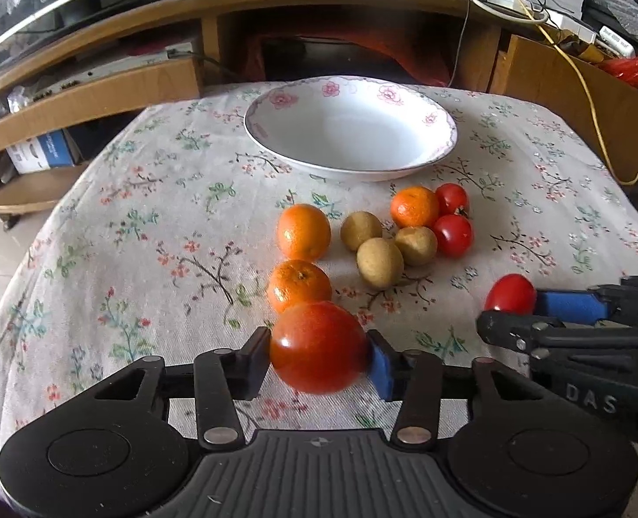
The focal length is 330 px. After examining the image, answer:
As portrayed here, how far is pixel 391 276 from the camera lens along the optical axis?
7.03 inches

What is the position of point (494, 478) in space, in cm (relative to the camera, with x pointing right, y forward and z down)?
(3.2, 4.3, 3.9)

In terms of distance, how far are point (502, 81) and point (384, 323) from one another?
1.379ft

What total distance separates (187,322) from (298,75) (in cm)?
41.9

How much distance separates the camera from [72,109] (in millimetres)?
346

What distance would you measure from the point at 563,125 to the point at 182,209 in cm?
47.6

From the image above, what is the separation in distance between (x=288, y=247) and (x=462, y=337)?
4.44 inches

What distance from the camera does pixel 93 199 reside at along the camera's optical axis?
0.232m

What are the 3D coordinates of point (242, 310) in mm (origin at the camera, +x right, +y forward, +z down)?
(-43, 180, 29)

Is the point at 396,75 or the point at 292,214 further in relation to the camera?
the point at 396,75

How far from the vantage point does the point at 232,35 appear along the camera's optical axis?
37.9cm

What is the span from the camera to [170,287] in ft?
0.610

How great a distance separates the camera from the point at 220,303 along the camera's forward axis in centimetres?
18.2

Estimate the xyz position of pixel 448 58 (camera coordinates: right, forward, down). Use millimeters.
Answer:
(249, 509, -388)

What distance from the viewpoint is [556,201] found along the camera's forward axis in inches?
9.51

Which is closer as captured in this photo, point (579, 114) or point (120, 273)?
point (120, 273)

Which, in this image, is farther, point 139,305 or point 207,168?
point 207,168

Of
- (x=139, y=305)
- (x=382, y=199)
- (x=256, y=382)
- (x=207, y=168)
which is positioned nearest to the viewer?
(x=256, y=382)

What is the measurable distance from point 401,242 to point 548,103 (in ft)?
1.372

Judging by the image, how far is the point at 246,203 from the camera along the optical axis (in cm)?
23.5

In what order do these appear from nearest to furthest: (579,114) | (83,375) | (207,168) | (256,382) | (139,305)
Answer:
(256,382) < (83,375) < (139,305) < (207,168) < (579,114)

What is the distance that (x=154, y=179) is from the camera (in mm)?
252

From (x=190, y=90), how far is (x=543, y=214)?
0.414 m
